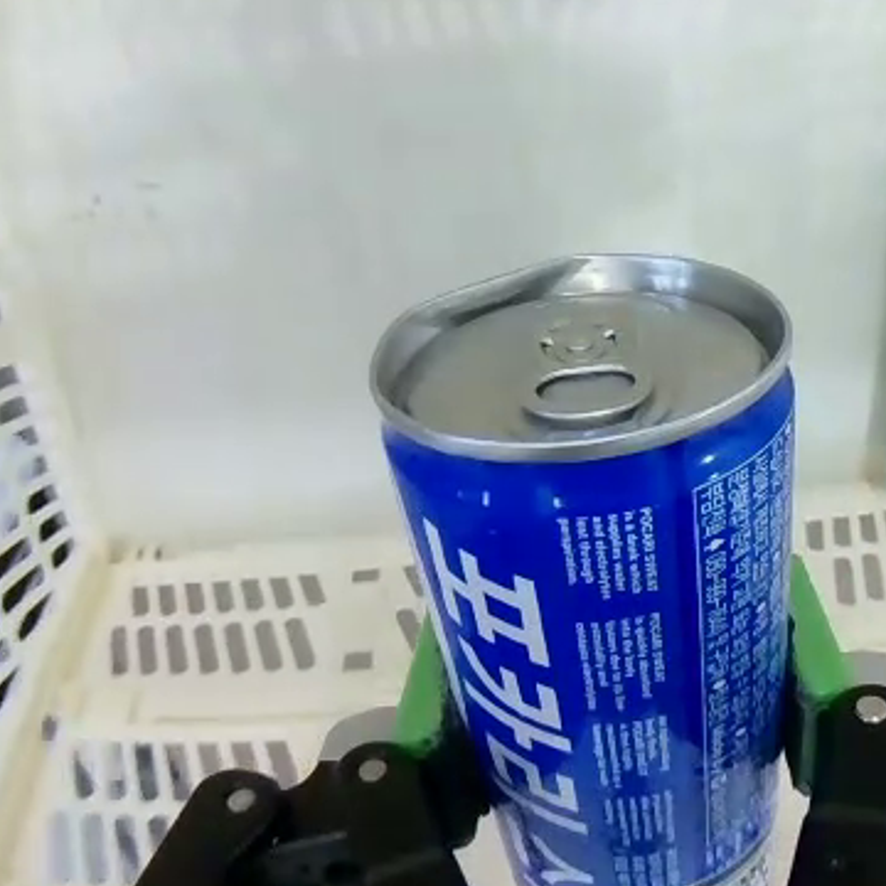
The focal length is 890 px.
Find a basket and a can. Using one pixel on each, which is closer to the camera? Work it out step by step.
Basket: pixel (183, 77), depth ≈ 25.0 cm
Can: pixel (586, 409), depth ≈ 9.4 cm
Depths: 9.4 < 25.0
Answer: can
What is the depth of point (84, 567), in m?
0.298
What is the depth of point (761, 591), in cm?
10.2
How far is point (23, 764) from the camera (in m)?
0.222
